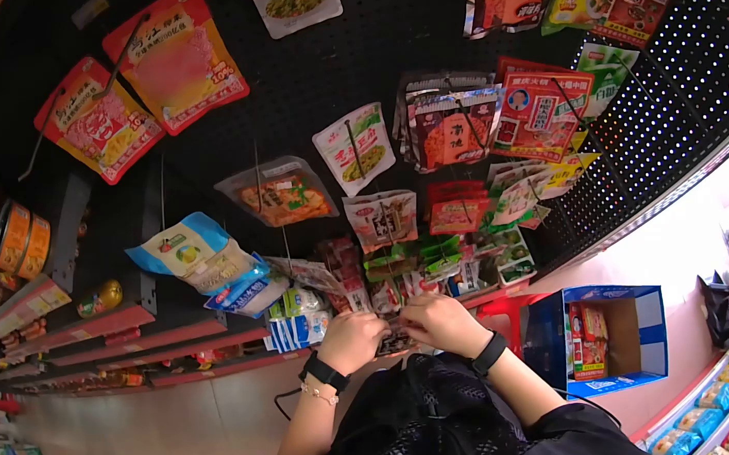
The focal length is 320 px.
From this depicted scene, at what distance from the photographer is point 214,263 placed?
17.60 inches

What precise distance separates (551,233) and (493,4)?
1411 mm

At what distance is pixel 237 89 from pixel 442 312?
37.2 centimetres

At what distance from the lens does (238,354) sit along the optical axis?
111.5cm

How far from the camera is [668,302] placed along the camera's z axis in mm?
1102

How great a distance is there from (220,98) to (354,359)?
35.6 centimetres

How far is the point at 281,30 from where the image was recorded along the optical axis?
348mm

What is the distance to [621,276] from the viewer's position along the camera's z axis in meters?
1.162

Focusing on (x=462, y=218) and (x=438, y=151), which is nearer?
(x=438, y=151)

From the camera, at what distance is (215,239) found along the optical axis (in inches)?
16.40

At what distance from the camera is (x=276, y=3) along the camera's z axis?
31.6cm

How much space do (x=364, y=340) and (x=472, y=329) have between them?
0.139m

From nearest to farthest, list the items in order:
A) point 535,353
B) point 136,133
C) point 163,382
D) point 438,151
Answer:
point 136,133, point 438,151, point 535,353, point 163,382

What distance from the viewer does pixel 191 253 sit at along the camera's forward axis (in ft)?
1.358

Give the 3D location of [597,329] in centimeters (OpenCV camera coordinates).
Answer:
(64.5, 27.6, 67.6)

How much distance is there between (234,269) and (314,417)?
262 mm

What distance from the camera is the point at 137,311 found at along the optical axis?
402 millimetres

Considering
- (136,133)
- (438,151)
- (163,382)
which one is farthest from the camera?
(163,382)

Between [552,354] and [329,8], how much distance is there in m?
0.738

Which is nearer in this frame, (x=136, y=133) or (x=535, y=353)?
(x=136, y=133)

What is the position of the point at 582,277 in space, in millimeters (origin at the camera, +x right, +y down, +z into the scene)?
(978, 214, 1174)

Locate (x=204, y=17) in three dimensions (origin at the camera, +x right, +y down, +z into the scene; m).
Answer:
(-0.158, -0.204, 0.229)
